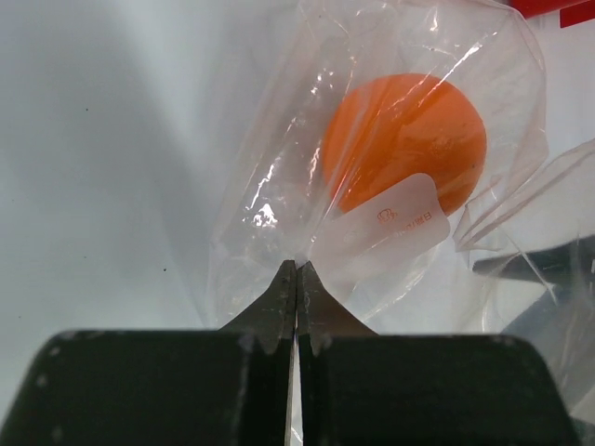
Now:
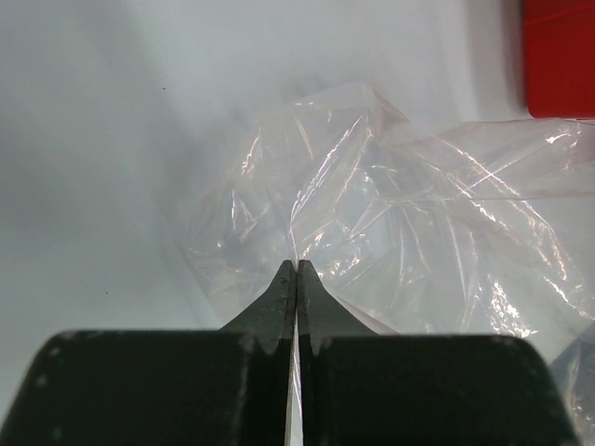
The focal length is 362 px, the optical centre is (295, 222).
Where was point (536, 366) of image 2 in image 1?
on the gripper
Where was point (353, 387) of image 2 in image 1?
on the gripper
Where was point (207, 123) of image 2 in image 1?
out of view
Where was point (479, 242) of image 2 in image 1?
hidden
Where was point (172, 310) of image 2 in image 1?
[155, 145]
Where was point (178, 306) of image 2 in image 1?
[160, 141]
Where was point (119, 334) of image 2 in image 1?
on the gripper
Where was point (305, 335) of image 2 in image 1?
on the gripper
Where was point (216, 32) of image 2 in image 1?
out of view
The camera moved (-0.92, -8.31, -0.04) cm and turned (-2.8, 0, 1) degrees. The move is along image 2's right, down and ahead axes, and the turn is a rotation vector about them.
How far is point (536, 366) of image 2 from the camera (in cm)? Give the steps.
In image 1: it moves with the camera, so can't triangulate
Estimated depth ~ 3.1 cm
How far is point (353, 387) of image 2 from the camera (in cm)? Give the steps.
In image 1: it moves with the camera, so can't triangulate
Estimated depth ~ 3.0 cm
